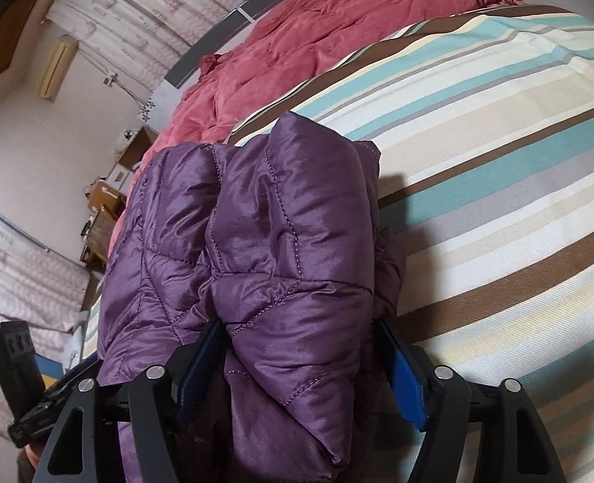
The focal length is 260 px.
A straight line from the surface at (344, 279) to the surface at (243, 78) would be 756 mm long.
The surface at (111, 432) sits 50 mm from the camera.
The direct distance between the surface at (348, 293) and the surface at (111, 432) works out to 96 mm.
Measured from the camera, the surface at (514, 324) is 81 mm away.
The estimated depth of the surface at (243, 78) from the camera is 635 mm.
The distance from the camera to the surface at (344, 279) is 82 mm.
